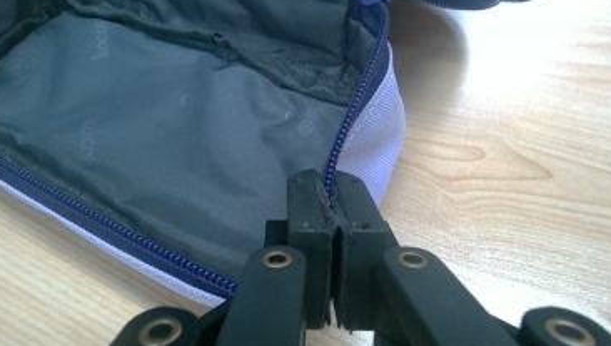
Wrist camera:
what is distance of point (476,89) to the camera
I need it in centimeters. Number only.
16.9
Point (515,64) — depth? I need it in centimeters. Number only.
17.6
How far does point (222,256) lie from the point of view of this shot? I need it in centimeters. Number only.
11.5
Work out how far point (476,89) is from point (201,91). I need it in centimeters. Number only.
12.7
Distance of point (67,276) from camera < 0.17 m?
yes
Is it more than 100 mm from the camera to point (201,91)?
yes
